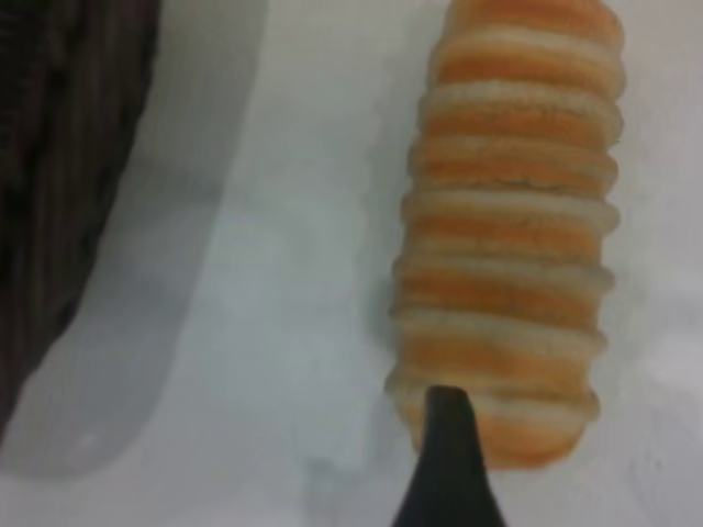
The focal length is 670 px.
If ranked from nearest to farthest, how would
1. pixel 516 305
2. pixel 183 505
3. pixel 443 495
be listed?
pixel 443 495 < pixel 516 305 < pixel 183 505

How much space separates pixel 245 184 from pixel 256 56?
0.153ft

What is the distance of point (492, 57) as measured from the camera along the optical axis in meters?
0.195

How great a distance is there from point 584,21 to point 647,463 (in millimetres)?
140

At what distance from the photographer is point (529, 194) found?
19.1 centimetres

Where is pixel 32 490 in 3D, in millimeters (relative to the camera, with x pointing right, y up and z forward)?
(-103, -73, 221)

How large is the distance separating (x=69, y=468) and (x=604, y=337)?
174mm

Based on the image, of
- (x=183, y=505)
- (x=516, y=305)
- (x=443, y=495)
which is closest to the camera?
(x=443, y=495)

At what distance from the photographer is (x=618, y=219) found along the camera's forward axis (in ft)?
0.678

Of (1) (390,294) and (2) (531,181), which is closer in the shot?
(2) (531,181)

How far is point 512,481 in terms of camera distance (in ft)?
0.716

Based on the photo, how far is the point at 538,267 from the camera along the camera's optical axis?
188 mm

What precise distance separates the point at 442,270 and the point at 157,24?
133 mm

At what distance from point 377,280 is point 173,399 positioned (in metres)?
0.079

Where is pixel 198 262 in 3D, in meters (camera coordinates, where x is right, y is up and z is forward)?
(-0.051, 0.002, 0.230)

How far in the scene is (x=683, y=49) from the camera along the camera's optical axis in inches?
9.29

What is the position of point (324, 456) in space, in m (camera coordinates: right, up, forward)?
(-0.007, -0.062, 0.221)

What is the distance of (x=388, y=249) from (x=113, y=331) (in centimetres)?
9.7

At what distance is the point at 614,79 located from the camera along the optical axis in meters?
0.200

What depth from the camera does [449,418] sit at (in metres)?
0.108

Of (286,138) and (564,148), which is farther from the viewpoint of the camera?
(286,138)

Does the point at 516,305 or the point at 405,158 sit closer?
the point at 516,305

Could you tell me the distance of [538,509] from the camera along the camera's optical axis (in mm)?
217
